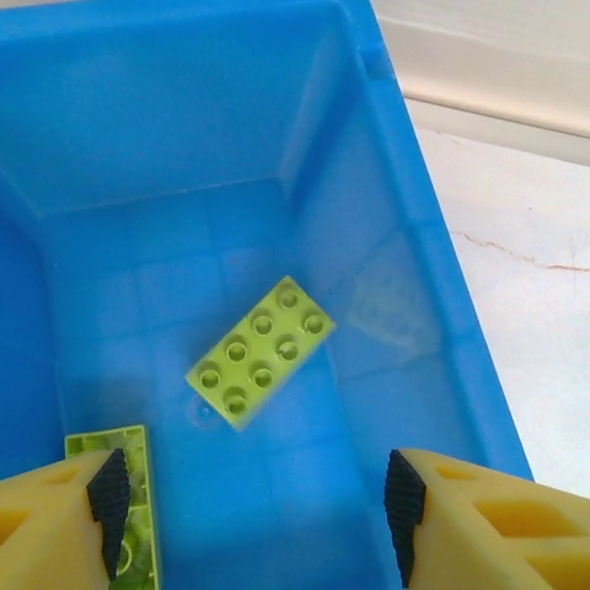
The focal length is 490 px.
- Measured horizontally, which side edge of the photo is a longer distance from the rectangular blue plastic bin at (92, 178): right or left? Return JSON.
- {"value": "right"}
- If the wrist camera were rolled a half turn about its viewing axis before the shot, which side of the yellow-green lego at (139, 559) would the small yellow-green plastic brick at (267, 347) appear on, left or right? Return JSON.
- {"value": "left"}
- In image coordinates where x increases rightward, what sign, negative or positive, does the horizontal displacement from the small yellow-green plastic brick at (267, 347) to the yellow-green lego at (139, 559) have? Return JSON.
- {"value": "negative"}
